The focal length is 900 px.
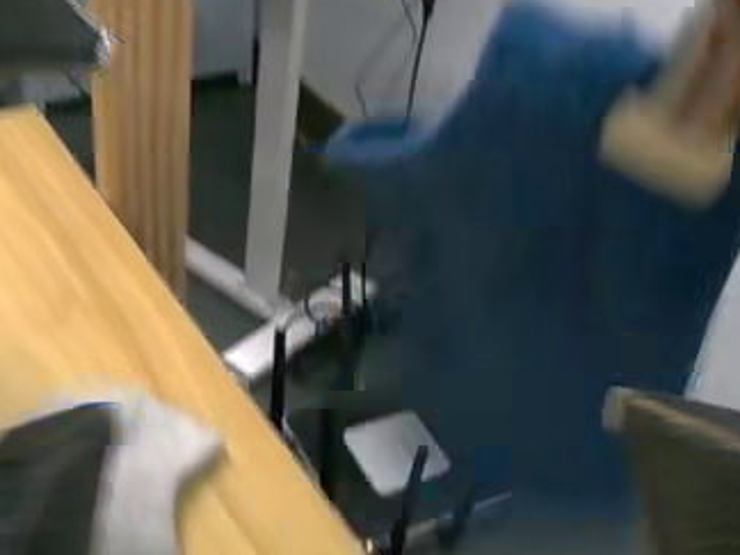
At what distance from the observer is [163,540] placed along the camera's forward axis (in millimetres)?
276

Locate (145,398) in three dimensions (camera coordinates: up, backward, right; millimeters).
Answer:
(-45, -324, -84)

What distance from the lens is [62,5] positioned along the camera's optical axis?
15.2 cm

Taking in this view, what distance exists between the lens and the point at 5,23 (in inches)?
5.76

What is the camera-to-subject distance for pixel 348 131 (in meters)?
0.218

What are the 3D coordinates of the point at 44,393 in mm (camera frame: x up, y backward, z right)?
(-44, -327, -124)

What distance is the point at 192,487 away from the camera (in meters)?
0.300

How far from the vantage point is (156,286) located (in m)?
0.385

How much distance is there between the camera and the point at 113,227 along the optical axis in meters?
0.417

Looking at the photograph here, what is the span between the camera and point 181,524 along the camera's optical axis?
289mm

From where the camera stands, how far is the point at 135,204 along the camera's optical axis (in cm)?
44.3
